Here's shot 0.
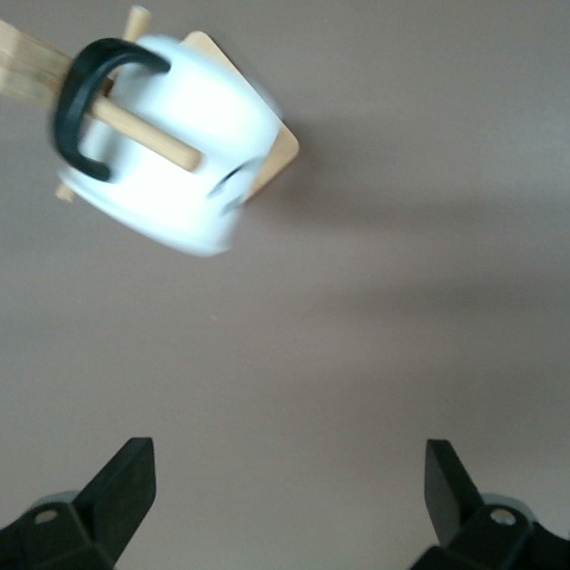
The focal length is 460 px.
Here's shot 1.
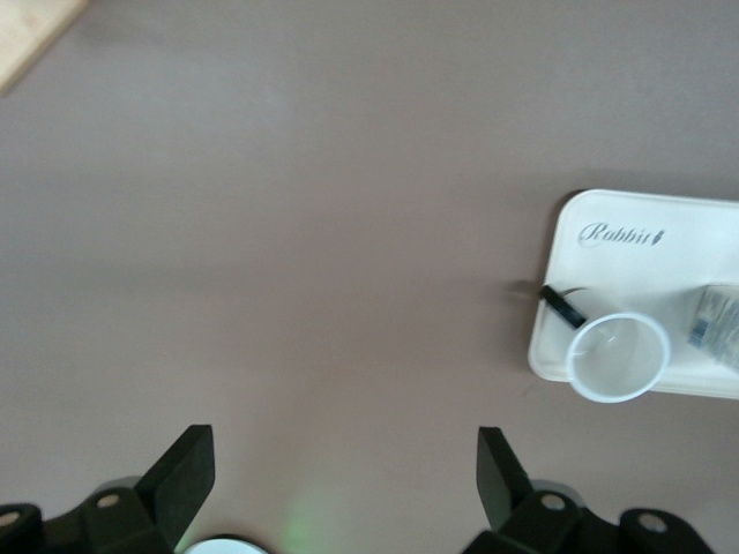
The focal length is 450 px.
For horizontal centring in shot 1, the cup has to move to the left.
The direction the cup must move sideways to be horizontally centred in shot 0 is right.
